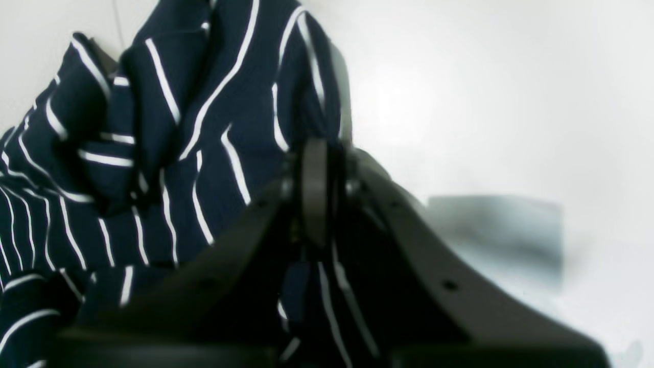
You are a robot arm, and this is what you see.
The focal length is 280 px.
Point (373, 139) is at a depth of 11.4 cm.
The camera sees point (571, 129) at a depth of 9.3 cm.
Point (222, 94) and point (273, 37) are 3.2 cm apart.
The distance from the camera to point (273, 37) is 10.8 cm.
